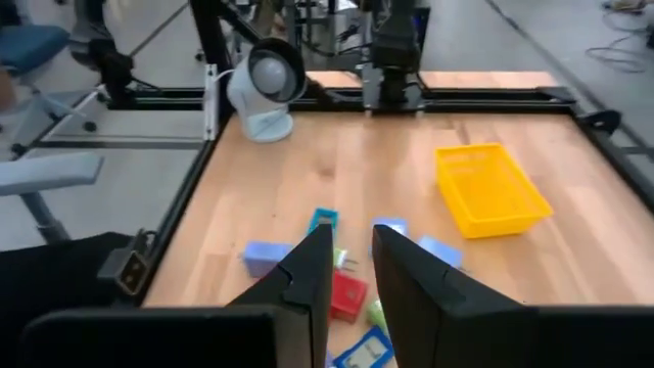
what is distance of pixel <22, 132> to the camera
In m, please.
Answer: Maybe 2.046 metres.
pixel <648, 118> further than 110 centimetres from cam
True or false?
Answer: true
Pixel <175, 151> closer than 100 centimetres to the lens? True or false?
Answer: false
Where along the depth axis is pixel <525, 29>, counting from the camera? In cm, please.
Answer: About 317.7 centimetres from the camera.
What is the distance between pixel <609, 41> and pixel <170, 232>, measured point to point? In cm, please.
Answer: approx 387.2 centimetres
